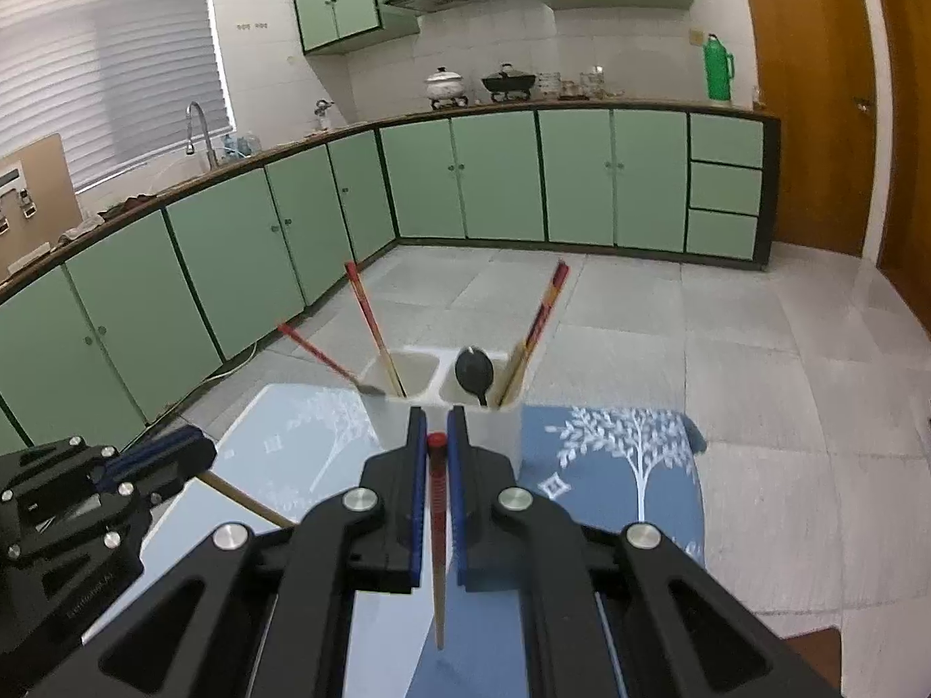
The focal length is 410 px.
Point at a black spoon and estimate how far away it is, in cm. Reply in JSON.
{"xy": [475, 374], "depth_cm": 38.2}
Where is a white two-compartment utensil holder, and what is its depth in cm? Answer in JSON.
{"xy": [506, 428], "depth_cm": 33.7}
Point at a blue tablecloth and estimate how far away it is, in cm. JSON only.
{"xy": [624, 472], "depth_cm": 37.4}
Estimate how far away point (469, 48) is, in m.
2.205
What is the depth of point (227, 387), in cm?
151.8
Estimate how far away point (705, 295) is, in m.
1.527
